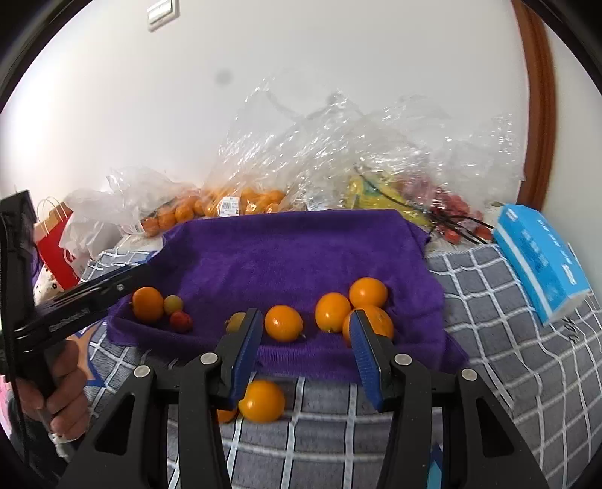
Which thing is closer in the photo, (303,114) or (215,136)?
(303,114)

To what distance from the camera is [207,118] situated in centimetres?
37.7

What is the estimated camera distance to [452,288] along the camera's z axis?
0.719ft

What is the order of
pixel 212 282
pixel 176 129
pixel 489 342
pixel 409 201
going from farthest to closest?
pixel 176 129 > pixel 409 201 > pixel 212 282 > pixel 489 342

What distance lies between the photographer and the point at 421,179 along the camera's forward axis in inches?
11.15

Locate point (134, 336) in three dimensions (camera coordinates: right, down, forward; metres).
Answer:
(-0.184, 0.086, 0.189)

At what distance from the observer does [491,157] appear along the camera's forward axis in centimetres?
28.2

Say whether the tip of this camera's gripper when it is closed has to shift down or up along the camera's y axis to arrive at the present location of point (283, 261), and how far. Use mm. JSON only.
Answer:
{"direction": "up", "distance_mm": 29}

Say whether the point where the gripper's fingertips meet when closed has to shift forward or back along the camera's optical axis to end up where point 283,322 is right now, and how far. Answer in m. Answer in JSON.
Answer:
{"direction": "forward", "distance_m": 0.058}

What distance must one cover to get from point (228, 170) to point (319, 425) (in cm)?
40.1

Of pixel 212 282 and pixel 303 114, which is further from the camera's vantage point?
pixel 303 114

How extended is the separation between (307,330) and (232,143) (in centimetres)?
32.8

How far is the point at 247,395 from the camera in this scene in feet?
0.464

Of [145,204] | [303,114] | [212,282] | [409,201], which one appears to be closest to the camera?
[212,282]

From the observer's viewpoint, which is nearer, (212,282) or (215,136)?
(212,282)

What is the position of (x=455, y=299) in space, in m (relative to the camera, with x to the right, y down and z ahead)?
(0.156, 0.045, 0.203)

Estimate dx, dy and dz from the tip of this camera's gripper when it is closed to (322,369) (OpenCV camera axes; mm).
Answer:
(12, 47, 28)

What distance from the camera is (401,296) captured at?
209 mm

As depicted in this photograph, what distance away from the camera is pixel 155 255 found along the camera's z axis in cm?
25.9

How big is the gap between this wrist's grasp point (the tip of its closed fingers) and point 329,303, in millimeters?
69

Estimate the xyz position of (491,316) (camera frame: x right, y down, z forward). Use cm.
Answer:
(19.3, 6.3, 17.7)

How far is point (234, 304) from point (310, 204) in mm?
183

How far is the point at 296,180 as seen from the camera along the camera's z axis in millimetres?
366

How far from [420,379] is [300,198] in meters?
0.317

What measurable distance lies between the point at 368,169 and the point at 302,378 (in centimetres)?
28.8

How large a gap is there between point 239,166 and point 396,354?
1.278ft

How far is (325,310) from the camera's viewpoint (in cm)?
19.3
